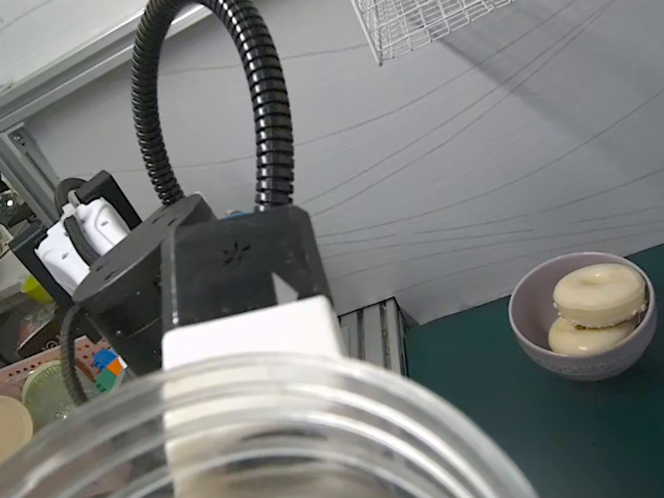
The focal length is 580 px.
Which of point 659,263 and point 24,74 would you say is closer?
point 24,74

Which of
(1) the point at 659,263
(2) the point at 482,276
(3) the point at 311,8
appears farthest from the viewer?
(2) the point at 482,276

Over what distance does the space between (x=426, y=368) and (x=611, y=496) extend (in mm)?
211

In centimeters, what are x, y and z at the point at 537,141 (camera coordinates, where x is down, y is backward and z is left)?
(-10.1, -60.5, -20.4)

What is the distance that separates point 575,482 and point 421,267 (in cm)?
27.4

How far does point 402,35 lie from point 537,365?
0.32 m

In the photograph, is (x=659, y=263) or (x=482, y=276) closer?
(x=659, y=263)

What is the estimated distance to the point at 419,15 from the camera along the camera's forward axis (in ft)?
1.69

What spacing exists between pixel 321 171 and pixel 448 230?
0.15 metres

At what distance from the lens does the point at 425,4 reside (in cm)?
51.3

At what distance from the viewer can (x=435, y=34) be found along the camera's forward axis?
0.55 meters

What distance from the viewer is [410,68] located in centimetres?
56.8

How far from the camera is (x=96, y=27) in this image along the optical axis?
0.53 meters

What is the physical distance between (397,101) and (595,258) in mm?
233

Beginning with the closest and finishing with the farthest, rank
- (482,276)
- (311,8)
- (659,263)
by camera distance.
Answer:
(311,8) < (659,263) < (482,276)

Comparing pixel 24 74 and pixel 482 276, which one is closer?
pixel 24 74

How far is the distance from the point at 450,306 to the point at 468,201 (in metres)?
0.14

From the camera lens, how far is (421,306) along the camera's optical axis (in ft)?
2.37

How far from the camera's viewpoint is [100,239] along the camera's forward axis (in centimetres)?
39.7

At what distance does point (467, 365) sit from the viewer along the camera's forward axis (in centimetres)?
61.4

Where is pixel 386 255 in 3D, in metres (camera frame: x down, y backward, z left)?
(0.006, -0.683, -0.061)

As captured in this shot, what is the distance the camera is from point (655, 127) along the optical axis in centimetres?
59.3

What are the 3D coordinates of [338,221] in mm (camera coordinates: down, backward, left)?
(-29, -662, -5)
